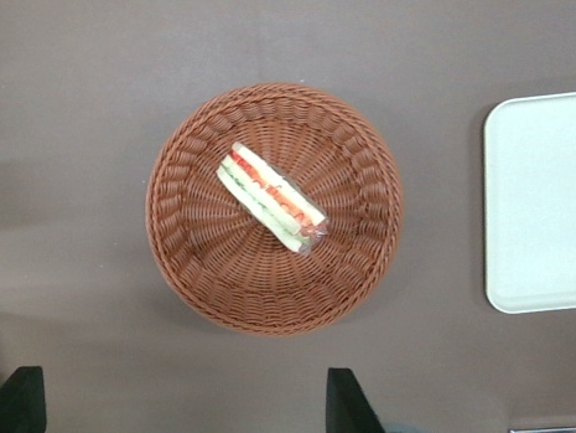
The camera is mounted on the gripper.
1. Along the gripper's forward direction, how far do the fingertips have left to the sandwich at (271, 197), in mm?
348 millimeters
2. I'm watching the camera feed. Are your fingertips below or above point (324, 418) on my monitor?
Above
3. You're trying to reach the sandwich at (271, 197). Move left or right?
Right
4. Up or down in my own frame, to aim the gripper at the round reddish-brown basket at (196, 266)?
Down
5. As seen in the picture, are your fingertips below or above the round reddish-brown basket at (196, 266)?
Below
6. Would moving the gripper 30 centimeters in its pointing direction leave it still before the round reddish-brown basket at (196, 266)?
Yes
